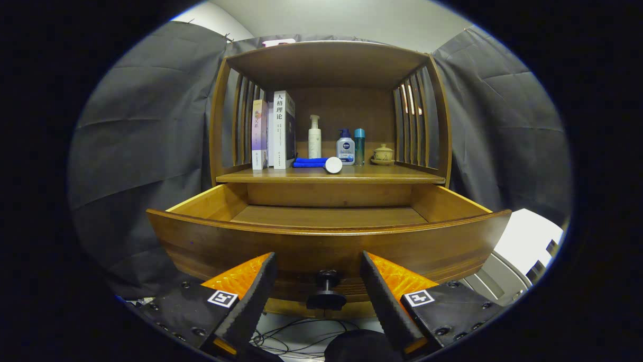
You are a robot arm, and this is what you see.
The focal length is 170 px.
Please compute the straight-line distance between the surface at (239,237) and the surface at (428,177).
38.8 centimeters
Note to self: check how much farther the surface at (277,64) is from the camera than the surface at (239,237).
24.4 centimeters
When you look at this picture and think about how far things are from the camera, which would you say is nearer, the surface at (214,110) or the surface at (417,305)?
the surface at (417,305)
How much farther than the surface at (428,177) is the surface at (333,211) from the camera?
10.0 centimeters
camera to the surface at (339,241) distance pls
14.2 centimeters
